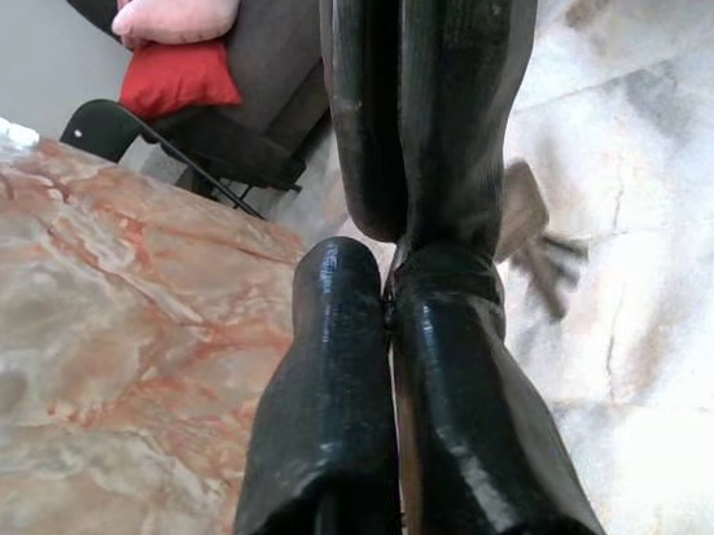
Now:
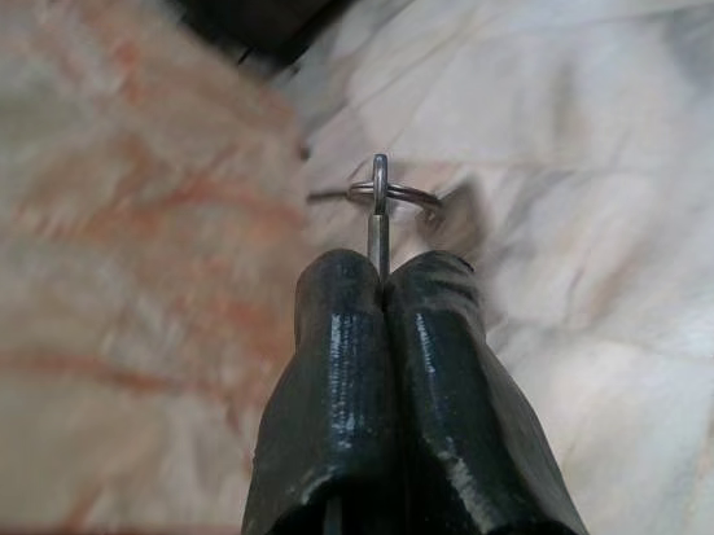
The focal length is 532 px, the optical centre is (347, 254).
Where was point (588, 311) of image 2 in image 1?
[632, 381]
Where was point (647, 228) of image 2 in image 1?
[666, 284]
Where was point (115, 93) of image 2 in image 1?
[129, 267]
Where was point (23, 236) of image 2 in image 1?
[58, 431]
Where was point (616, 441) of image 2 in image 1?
[701, 522]
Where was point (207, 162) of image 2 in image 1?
[225, 309]
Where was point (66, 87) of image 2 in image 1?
[84, 273]
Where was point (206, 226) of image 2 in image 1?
[232, 374]
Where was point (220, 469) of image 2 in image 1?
out of view
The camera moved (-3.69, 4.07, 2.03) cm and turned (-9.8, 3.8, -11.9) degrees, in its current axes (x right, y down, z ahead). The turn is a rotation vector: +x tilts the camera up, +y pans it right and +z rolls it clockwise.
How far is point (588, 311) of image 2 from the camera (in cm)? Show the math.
Same point in image 1: (632, 381)
Lens distortion: small
Without the rotation = (632, 381) rotated by (9.8, -3.8, 11.9) degrees = (559, 334)
Parallax in x = 559 - 588 = -29 px
Pixels from centre = 559 - 347 = 212 px
Depth = (focal length * move right - pixels from centre * move ahead) / parallax = (532 * (-3.69) - 212 * 2.03) / (-29) = (-1963.08 - 430.36) / (-29) = -2393.44 / (-29) = 82.5 cm
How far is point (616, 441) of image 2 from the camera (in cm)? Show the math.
Same point in image 1: (701, 522)
Lens distortion: small
Without the rotation = (701, 522) rotated by (9.8, -3.8, 11.9) degrees = (582, 464)
Parallax in x = 582 - 616 = -34 px
Pixels from centre = 582 - 347 = 235 px
Depth = (focal length * move right - pixels from centre * move ahead) / parallax = (532 * (-3.69) - 235 * 2.03) / (-34) = (-1963.08 - 477.05) / (-34) = -2440.13 / (-34) = 71.8 cm
